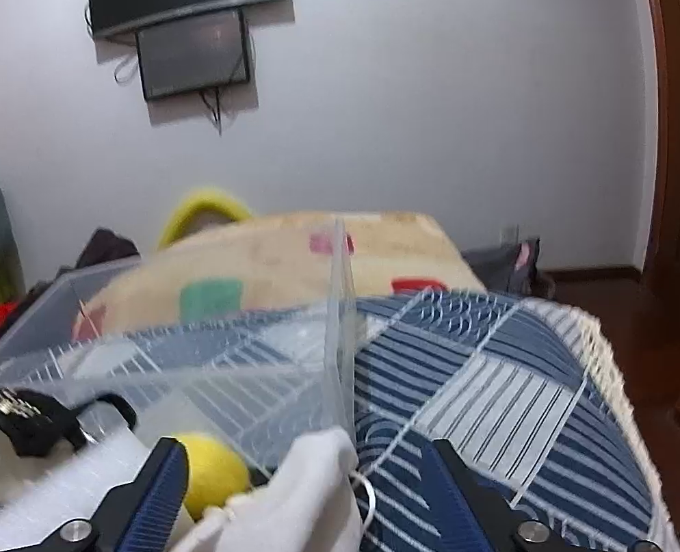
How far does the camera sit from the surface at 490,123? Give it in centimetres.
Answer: The depth is 158.5 cm.
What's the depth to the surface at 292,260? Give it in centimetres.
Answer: I'd estimate 31.6 cm.
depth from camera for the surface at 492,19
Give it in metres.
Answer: 1.414 m or so.
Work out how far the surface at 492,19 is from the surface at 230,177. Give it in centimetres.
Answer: It's about 124.9 cm.
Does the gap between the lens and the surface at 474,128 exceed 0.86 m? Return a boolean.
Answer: True
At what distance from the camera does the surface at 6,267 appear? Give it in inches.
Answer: Somewhere near 55.6 in.
